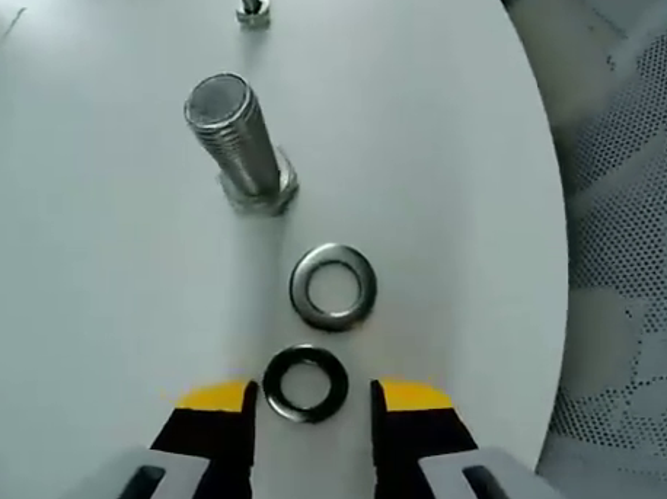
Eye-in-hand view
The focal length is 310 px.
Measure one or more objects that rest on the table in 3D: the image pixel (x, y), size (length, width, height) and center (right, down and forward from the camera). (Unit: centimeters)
silver metal bolt: [223, 112], [2.5, 2.3, 7.0], [-2.8, -3.0, 10.1] cm

